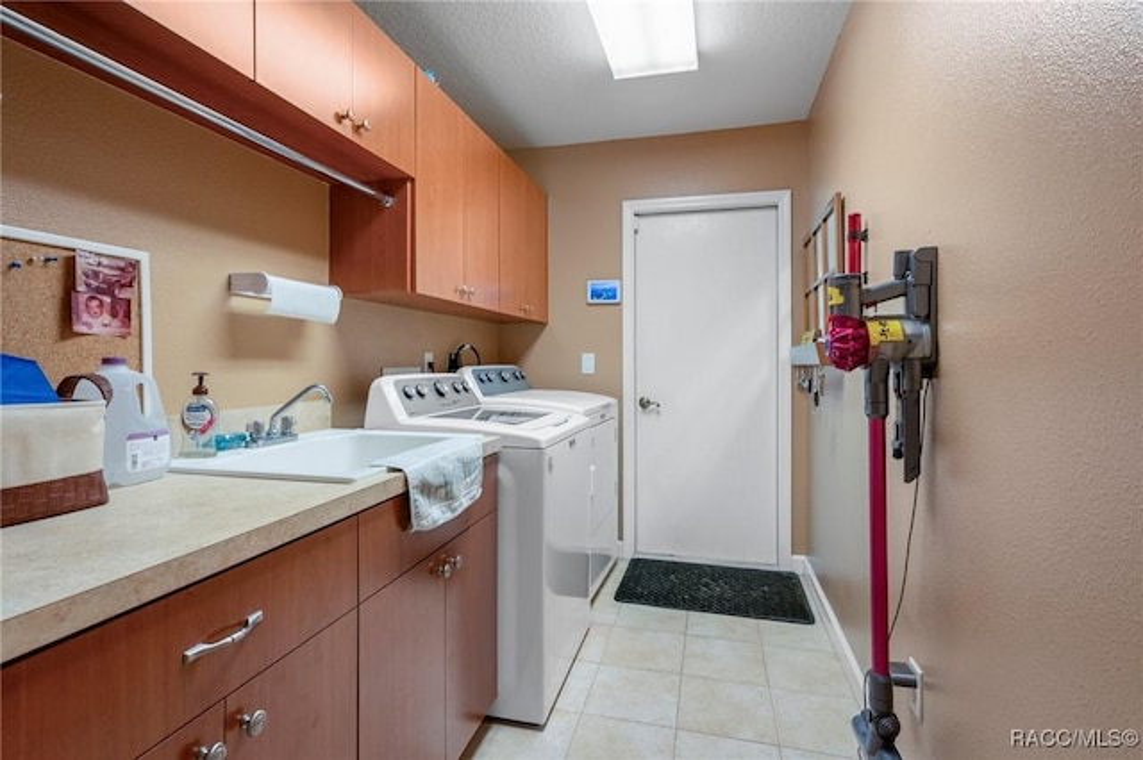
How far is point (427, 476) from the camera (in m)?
1.271
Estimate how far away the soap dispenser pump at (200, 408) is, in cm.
132.7
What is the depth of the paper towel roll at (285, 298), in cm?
150.7
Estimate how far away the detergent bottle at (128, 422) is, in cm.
104.3
